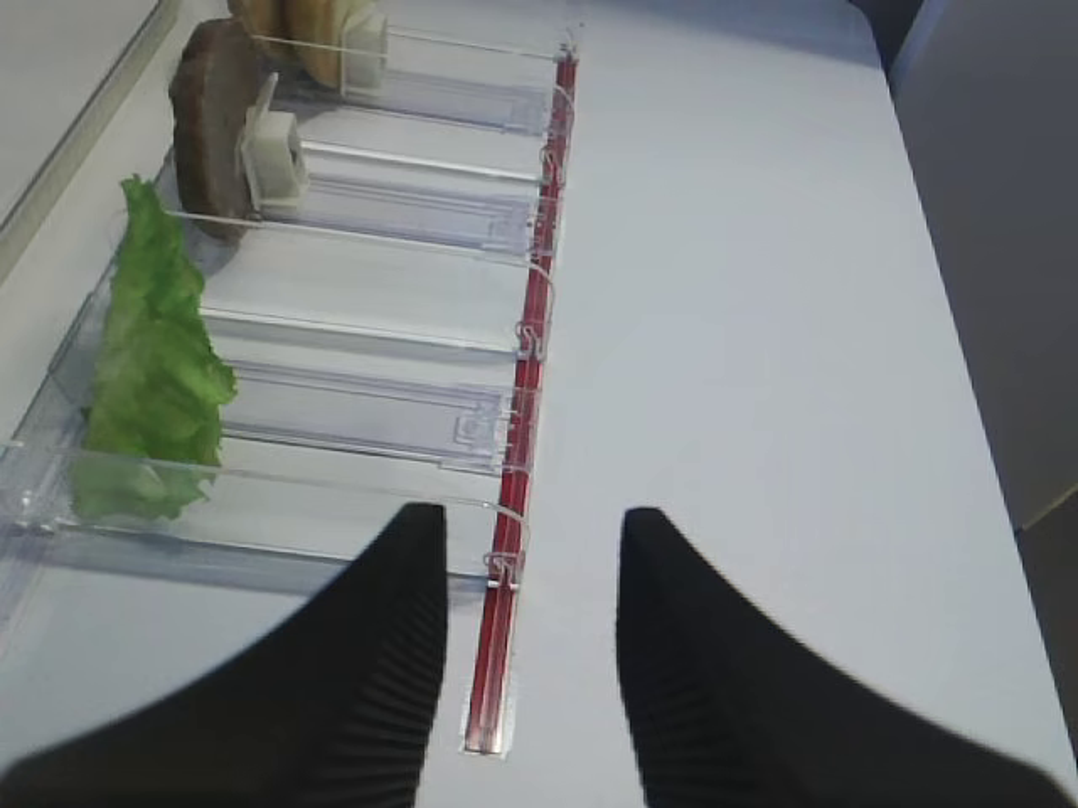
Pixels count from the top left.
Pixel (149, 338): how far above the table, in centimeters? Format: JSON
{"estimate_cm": 7.3}
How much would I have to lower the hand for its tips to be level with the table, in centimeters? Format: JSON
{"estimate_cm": 17.1}
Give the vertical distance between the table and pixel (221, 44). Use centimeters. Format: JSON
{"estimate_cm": 9.0}
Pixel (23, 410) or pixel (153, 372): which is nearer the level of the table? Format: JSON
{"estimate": "pixel (23, 410)"}
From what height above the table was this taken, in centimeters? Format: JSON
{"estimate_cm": 28.4}
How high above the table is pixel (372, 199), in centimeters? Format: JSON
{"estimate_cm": 0.0}
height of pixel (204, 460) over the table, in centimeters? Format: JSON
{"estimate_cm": 4.6}
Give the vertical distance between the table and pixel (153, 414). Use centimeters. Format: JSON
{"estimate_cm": 5.3}
